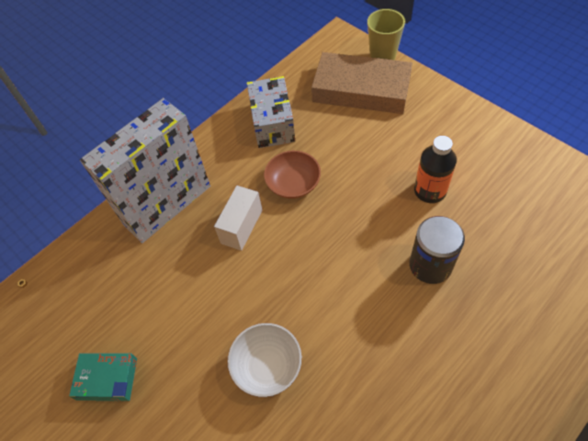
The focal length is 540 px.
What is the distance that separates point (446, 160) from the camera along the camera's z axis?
2.978 feet

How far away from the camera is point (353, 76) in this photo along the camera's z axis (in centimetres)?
111.7

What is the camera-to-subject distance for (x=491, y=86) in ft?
7.760

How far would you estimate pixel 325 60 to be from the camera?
45.15 inches

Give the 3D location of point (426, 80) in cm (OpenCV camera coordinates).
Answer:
(28.5, -30.0, 115.7)

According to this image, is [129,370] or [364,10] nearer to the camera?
[129,370]

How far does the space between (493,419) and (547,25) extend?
2297 millimetres

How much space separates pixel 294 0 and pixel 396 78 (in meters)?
1.853

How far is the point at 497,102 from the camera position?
7.604 ft

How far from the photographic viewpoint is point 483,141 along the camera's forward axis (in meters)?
1.064

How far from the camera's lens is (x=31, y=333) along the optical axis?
3.023ft

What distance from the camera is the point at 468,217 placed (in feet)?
3.216

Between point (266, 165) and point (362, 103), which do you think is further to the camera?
point (362, 103)

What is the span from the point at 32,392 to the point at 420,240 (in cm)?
66.6

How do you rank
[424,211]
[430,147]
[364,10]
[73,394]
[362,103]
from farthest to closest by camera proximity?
[364,10], [362,103], [424,211], [430,147], [73,394]

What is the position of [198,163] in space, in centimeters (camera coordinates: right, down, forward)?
(-17.3, -10.4, 98.0)

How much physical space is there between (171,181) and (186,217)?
94 millimetres
